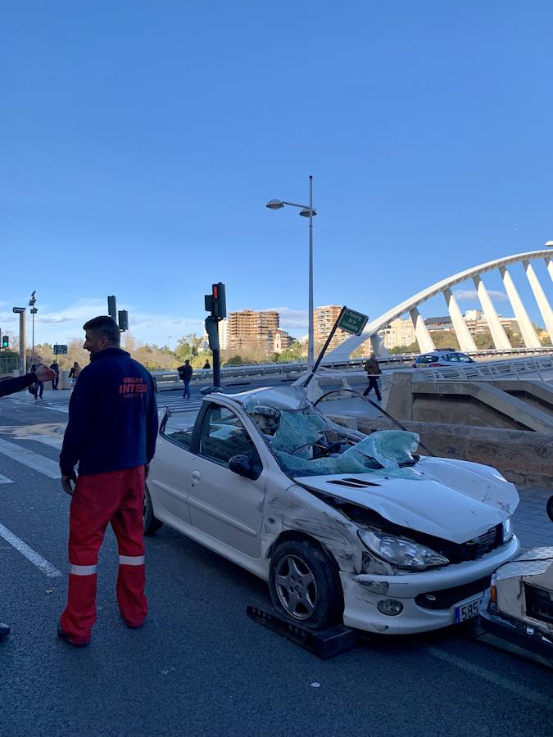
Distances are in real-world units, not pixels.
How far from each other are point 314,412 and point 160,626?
221 centimetres

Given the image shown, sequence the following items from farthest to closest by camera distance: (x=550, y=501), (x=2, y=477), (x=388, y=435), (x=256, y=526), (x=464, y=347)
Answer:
(x=464, y=347) → (x=2, y=477) → (x=388, y=435) → (x=256, y=526) → (x=550, y=501)

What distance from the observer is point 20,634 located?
3646 mm

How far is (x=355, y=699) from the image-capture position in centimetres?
297

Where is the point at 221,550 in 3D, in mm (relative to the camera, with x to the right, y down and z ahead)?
(-416, 1383, 4469)

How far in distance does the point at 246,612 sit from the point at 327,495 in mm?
1034

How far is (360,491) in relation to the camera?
3.69m

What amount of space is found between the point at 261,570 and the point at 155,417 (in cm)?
128

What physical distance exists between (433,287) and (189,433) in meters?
58.8

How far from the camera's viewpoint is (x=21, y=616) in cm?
390

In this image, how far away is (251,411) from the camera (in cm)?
481

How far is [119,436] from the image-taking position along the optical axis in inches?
140

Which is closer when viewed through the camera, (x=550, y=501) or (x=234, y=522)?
(x=550, y=501)

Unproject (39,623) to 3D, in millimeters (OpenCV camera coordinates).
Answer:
(-1525, 1644, 3795)

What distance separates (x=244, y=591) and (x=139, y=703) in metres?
1.53

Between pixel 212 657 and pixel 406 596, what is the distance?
1162 mm

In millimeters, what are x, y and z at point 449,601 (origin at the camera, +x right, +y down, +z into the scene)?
(1000, 1348, 3406)

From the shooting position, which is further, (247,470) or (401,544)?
(247,470)

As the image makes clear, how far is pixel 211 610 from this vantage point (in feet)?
13.2

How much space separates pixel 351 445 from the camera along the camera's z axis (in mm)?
5047

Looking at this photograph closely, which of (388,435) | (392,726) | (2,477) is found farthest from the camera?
(2,477)

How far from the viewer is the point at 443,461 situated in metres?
4.88
